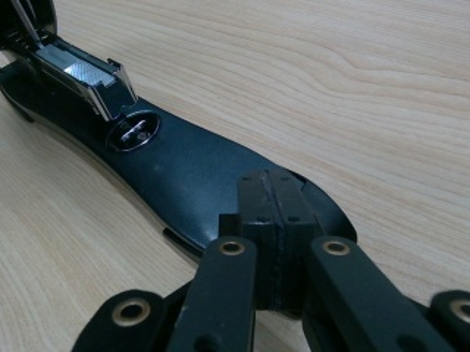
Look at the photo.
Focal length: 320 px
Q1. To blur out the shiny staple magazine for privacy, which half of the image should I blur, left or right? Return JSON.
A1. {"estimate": "left"}

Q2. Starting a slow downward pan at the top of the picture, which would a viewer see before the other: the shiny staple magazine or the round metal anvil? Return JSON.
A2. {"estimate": "the shiny staple magazine"}

